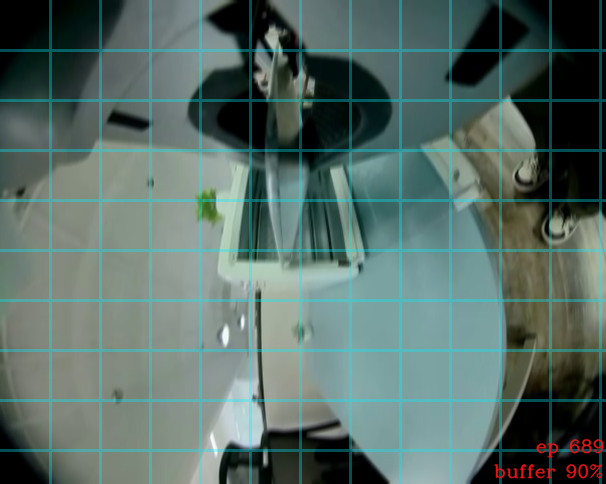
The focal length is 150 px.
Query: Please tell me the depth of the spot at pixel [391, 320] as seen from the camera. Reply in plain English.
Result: I'd estimate 8.0 inches.
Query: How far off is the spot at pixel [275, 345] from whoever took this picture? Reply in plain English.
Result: Its depth is about 26.7 inches.
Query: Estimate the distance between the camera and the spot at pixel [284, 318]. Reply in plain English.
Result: Somewhere near 29.0 inches.
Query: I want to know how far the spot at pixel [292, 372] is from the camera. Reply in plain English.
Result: Close to 25.3 inches.
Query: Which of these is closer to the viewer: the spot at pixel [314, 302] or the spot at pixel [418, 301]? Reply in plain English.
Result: the spot at pixel [418, 301]
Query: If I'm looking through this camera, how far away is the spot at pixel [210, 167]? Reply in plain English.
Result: Looks like 126.3 inches.
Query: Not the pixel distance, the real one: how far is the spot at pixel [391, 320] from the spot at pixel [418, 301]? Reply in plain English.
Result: That's roughly 2.4 inches.
